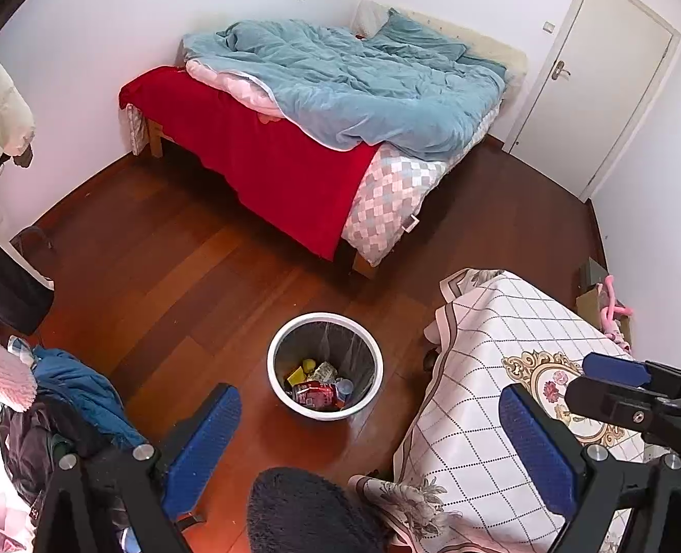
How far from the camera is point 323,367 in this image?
785mm

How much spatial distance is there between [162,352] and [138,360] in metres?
0.090

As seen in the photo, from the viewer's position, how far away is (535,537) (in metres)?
0.285

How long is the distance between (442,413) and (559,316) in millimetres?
389

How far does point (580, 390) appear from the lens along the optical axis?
0.325 feet

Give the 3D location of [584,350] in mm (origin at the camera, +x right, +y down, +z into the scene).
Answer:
(560, 165, 550)

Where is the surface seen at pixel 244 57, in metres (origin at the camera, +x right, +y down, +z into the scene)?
(-0.437, -0.950, 1.073)

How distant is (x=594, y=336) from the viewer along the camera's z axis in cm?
58.0

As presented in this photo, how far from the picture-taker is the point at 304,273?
43.38 inches

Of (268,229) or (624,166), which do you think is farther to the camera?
(624,166)

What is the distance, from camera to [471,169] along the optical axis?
6.270 feet

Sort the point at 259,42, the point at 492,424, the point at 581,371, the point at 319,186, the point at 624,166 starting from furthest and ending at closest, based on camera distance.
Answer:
the point at 624,166
the point at 259,42
the point at 319,186
the point at 581,371
the point at 492,424

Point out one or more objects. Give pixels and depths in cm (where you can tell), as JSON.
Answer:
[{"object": "checked cloth", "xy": [489, 356], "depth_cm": 50.6}, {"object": "door", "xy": [597, 75], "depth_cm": 141.7}, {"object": "bed", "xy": [345, 116], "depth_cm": 73.8}, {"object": "white-rimmed waste bin", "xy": [284, 392]}]

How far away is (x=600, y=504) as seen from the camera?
0.131 feet

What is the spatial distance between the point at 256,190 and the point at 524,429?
3.567ft

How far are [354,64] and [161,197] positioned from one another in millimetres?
1139

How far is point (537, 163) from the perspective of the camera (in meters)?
2.217

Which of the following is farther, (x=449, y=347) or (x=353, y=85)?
(x=353, y=85)
